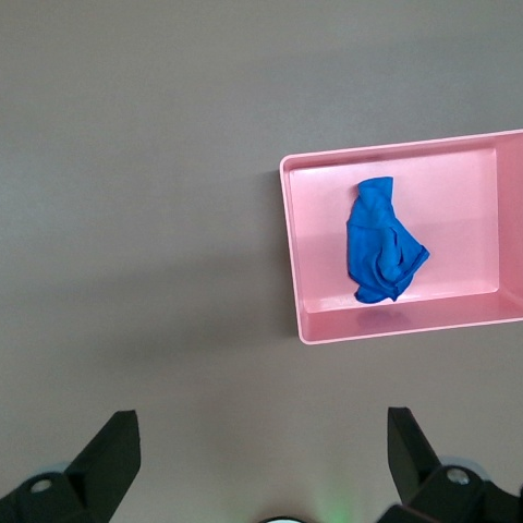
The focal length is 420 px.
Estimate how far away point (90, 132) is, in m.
0.590
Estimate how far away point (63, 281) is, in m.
0.632
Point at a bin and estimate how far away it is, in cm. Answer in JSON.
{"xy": [294, 262], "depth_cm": 56.3}
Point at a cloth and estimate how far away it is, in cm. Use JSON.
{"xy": [381, 240], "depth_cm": 58.5}
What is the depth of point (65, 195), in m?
0.607
